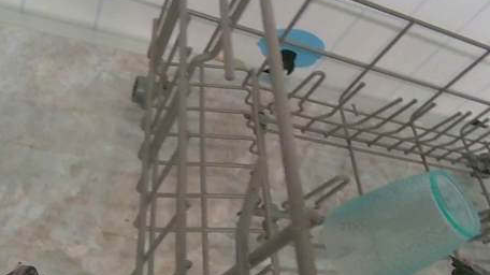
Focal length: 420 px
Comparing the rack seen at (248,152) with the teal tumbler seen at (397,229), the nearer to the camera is the teal tumbler.
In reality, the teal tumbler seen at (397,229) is 2.6 inches wide.
